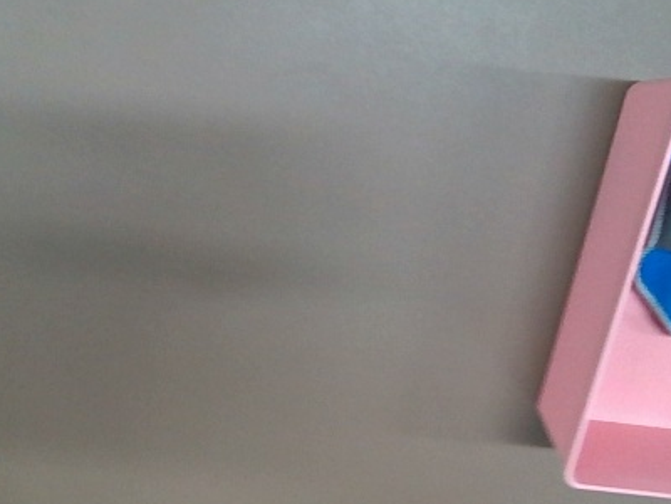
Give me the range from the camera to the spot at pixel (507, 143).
21.3 in.
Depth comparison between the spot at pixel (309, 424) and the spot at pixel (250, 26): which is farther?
The spot at pixel (309, 424).
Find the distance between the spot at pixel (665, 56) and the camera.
20.8 in.
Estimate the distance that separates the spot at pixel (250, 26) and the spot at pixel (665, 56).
12.8 in.
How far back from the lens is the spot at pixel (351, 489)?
24.7 in.
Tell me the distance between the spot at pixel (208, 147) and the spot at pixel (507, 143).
9.6 in.
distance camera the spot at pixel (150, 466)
24.1 in.
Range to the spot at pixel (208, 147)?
20.8 in.
